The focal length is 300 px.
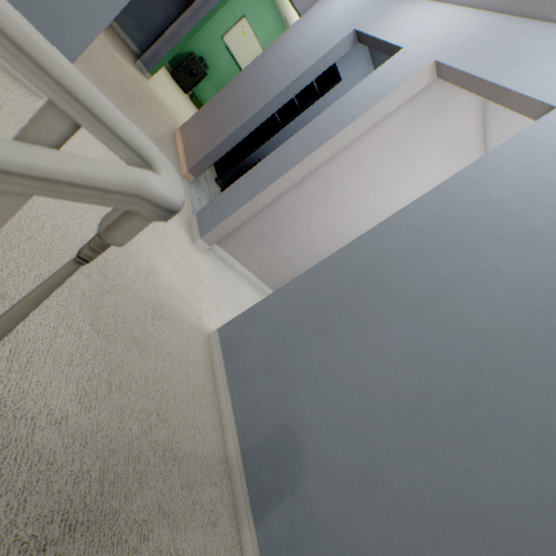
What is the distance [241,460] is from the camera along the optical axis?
4.48 feet

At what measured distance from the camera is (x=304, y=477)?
1193 mm

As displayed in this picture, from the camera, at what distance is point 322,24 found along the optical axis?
3146 millimetres

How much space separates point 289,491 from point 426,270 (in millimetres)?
1102

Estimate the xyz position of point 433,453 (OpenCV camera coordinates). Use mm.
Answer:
(534, 604, 1023)

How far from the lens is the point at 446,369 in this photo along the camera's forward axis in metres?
1.12

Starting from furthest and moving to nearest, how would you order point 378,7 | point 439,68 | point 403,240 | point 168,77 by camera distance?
point 168,77, point 378,7, point 439,68, point 403,240

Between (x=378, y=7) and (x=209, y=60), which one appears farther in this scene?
(x=209, y=60)

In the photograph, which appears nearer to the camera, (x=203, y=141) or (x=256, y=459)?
(x=256, y=459)

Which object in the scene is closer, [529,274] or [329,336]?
[529,274]

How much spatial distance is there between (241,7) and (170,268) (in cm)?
673

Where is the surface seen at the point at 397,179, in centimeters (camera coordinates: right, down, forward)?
(108, -89, 276)

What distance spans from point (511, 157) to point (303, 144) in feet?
4.41

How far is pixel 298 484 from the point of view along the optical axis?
1.19 m

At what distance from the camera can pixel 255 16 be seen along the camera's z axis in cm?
624

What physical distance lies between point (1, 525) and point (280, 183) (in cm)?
217

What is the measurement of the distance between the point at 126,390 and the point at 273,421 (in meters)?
0.65

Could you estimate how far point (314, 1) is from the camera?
3.79 meters

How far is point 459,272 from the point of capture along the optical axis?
127 centimetres

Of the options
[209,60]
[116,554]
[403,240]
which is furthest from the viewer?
[209,60]

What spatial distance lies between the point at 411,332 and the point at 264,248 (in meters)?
1.85

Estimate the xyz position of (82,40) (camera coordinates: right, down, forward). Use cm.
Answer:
(-107, -130, 166)

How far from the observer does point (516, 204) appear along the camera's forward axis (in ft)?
4.21
